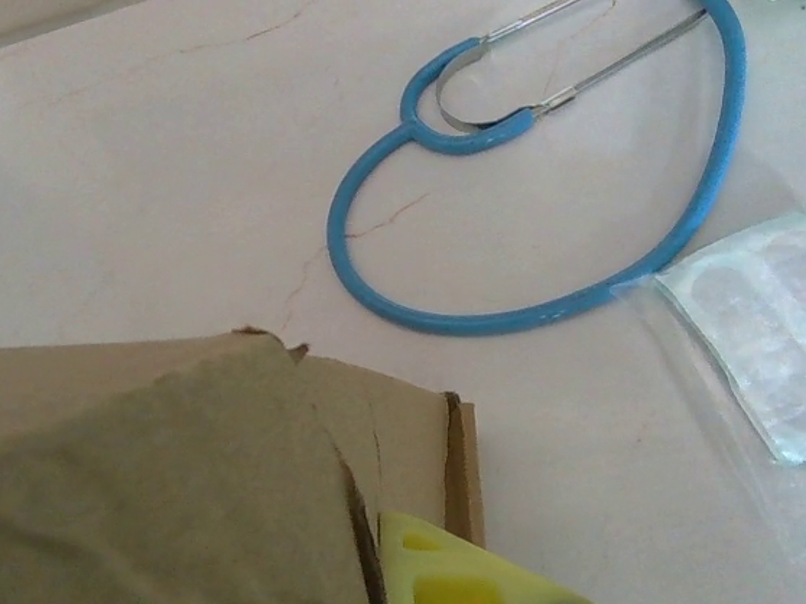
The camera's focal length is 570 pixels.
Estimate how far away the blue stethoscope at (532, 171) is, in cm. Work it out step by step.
True span ≈ 20.6 cm
Edges: (330, 262), (744, 78)
Apparent span = sqrt((744 - 330)^2 + (262 - 78)^2) = 453 px
Distance = focal length * true span / apparent span = 570 * 20.6 / 453 = 25.9 cm
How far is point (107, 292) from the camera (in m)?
0.32
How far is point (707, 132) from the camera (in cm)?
26.0
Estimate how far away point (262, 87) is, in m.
0.34
